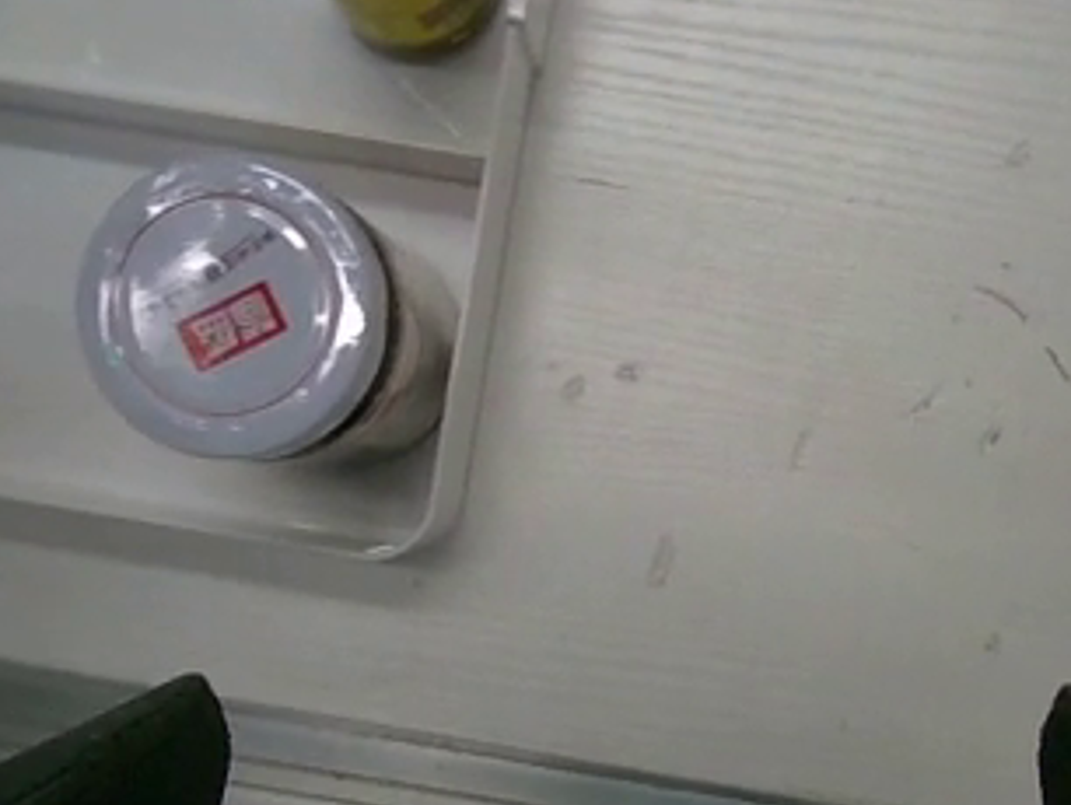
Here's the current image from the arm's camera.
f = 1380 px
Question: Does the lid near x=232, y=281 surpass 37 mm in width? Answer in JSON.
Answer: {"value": true}

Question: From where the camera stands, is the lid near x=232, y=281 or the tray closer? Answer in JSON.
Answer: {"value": "lid"}

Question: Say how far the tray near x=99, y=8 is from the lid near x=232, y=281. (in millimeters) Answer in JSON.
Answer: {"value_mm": 146}

